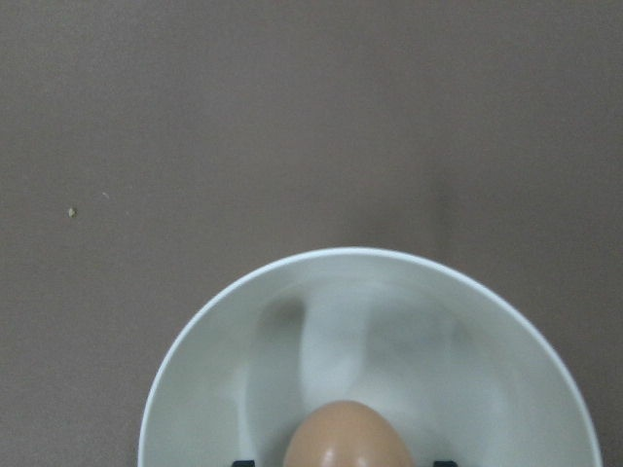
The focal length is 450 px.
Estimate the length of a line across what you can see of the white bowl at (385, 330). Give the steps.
Real size ≈ 12.1 cm
Edge pixels: (165, 357), (558, 357)
Size in pixels = 558 - 165 = 393 px
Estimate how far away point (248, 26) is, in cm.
17.2
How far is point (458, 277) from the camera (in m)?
0.145
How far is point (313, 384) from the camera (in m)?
0.163
